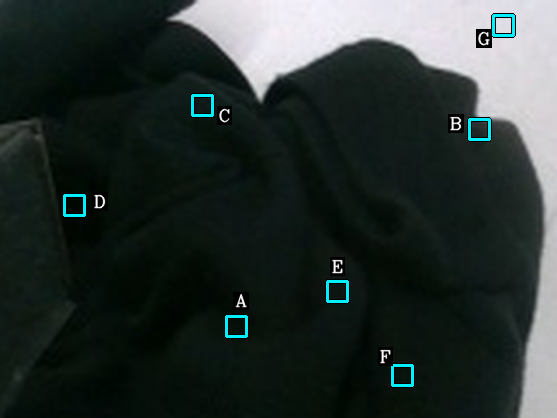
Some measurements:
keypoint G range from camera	0.25 metres
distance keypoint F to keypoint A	0.03 metres
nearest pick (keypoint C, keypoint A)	keypoint A
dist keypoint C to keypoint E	0.05 metres
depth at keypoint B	0.18 metres
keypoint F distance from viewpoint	0.13 metres
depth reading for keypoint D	0.16 metres
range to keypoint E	0.12 metres
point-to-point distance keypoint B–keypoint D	0.09 metres
